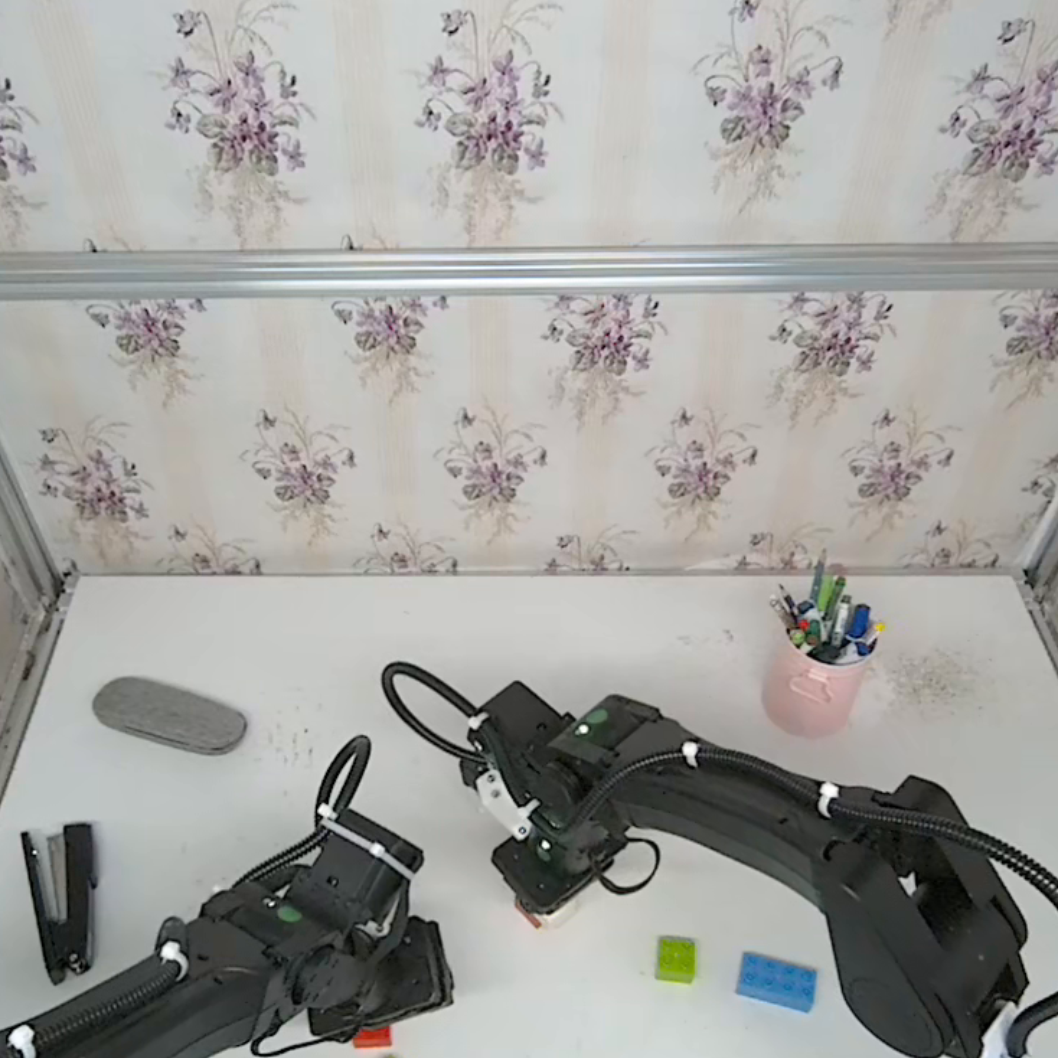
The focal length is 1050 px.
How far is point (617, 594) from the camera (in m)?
1.241
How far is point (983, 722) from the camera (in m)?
1.100
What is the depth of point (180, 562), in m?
1.234
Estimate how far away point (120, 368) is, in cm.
105.1
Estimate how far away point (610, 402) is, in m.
1.106
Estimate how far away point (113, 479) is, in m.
1.150
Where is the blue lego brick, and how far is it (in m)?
(760, 976), 0.897 m
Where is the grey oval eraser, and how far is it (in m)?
(163, 711), 1.046 m
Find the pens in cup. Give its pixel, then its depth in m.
(828, 627), 1.058 m
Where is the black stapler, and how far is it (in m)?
(64, 862), 0.955 m
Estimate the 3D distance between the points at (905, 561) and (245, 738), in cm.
79.6
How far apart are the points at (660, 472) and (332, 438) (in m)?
0.361
